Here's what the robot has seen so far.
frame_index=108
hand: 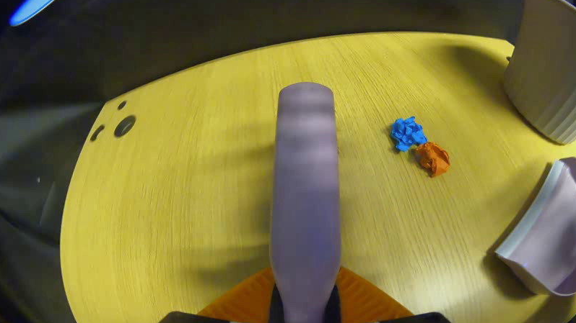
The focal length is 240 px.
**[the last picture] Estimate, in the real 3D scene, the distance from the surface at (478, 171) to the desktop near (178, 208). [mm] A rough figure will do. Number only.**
345

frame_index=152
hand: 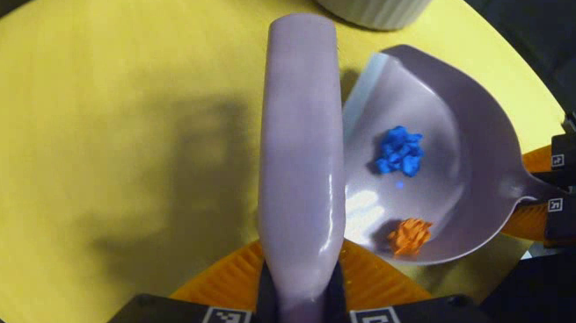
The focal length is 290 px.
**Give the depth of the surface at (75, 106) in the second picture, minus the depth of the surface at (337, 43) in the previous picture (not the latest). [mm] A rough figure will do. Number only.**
-129

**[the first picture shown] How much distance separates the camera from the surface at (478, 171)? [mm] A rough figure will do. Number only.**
194

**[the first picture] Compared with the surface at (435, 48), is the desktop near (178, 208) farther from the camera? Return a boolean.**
False

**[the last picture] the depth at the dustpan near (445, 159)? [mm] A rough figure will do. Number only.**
263

